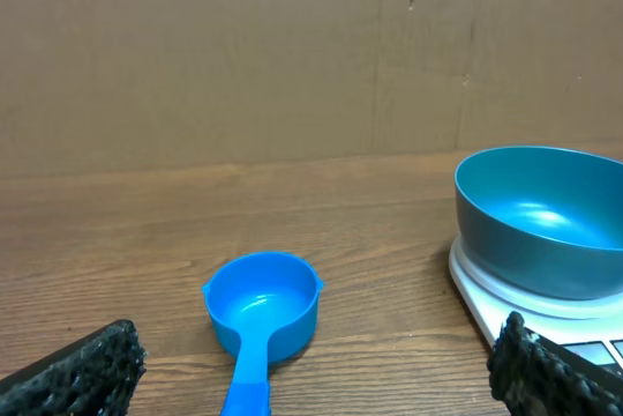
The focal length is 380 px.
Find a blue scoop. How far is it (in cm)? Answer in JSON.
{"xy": [262, 289], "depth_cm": 33.1}
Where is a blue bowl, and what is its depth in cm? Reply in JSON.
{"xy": [575, 224], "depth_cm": 35.5}
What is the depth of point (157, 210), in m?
0.488
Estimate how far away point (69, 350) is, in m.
0.074
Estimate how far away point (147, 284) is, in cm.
36.3
